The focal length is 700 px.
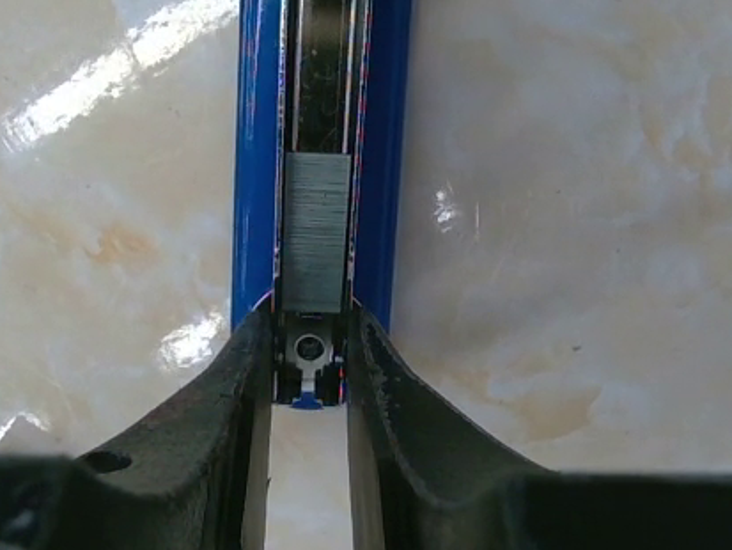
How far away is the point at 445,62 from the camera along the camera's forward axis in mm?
145

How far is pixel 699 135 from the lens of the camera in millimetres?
151

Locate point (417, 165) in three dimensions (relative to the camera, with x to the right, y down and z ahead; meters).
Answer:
(0.011, -0.024, 0.153)

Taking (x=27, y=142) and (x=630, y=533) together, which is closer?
(x=630, y=533)

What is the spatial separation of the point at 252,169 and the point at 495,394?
8.1cm

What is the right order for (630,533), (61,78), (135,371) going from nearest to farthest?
(630,533), (61,78), (135,371)

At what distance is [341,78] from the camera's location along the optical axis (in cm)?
12.3

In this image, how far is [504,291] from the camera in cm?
16.4

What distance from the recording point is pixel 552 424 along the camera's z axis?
17.8 cm

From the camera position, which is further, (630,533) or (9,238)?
(9,238)

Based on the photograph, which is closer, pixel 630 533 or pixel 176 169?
pixel 630 533

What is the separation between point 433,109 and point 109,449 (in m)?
0.100

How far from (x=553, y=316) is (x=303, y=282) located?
6.4 cm

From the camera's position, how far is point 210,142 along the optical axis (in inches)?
5.91

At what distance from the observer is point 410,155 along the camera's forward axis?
15.2 centimetres

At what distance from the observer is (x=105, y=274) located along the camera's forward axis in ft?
0.530

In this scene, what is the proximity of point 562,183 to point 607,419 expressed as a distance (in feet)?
0.206

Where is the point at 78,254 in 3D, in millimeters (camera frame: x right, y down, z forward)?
(-67, -5, 159)

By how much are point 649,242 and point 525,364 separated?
4.1cm

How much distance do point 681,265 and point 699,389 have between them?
0.111 ft

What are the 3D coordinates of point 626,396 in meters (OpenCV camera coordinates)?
(0.064, 0.030, 0.176)

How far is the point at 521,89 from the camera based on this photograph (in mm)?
147

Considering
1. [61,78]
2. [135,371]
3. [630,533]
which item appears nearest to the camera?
[630,533]
